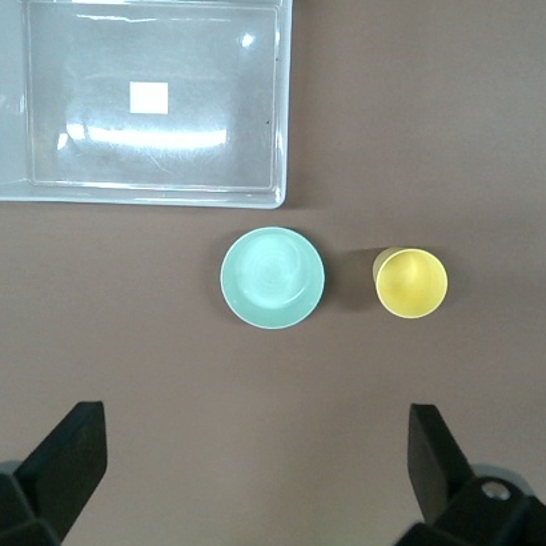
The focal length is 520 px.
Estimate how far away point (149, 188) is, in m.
0.62
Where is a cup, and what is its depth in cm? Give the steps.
Pixel: (410, 280)
Opposite edges: (410, 248), (410, 317)
Apparent size = 317 - 248 = 69 px
True size: about 7.7 cm
Distance from the camera = focal length * true size / apparent size = 520 * 7.7 / 69 = 58.0 cm
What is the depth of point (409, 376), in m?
0.66
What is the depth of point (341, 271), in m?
0.64
